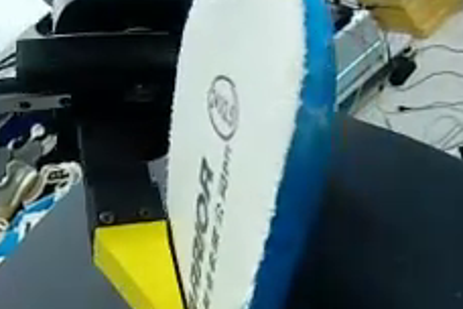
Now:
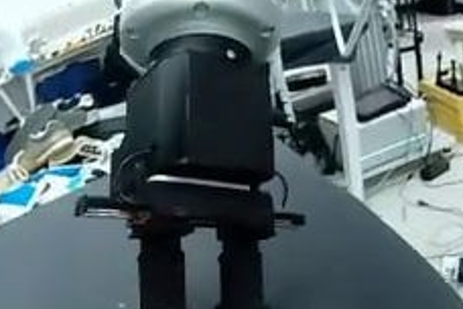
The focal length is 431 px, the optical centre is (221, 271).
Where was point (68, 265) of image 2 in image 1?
[53, 293]
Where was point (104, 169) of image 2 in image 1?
[75, 185]
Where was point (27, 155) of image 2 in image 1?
[0, 204]
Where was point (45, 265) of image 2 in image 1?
[32, 302]
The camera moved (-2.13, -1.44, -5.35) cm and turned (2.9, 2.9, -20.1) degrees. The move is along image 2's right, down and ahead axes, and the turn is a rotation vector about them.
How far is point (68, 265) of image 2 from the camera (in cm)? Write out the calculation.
Match in image 1: (53, 293)
Lens distortion: too large to triangulate
Depth by eye ≈ 46.1 cm
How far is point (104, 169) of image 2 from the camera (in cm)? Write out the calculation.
Match in image 1: (75, 185)
Lens distortion: too large to triangulate
Depth by eye ≈ 111.5 cm
